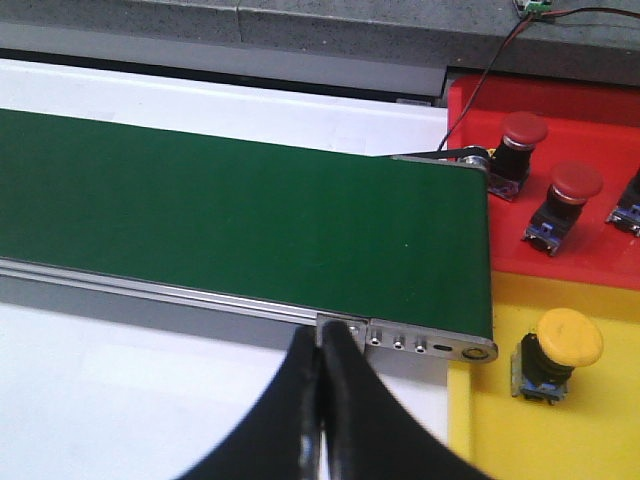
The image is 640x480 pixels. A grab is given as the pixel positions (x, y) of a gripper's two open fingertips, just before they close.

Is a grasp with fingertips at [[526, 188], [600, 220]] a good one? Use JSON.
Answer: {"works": true}

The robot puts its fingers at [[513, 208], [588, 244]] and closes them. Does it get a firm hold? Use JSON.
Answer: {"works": false, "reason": "slips"}

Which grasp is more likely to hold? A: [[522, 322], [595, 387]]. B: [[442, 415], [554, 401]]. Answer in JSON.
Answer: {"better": "A", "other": "finger_hits_object"}

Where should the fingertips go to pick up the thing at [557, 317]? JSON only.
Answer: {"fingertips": [[512, 325], [598, 390]]}

